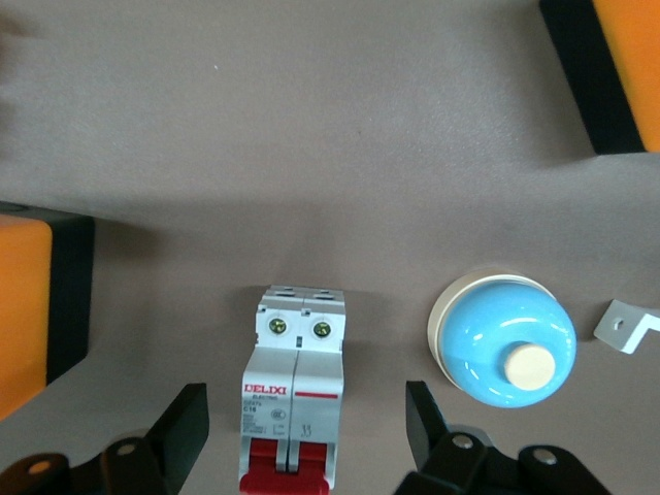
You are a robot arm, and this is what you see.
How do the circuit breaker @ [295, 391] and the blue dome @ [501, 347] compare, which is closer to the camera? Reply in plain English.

The circuit breaker is closest.

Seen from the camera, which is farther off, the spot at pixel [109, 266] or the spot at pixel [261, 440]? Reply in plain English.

The spot at pixel [109, 266], by depth.

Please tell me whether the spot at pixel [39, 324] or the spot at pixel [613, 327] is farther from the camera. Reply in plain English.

The spot at pixel [613, 327] sits farther back.

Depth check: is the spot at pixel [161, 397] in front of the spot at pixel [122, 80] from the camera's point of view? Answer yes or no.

no

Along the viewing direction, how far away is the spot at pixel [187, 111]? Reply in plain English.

About 7.1 inches.

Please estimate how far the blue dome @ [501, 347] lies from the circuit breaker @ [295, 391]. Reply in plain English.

I'd say 3.4 inches.

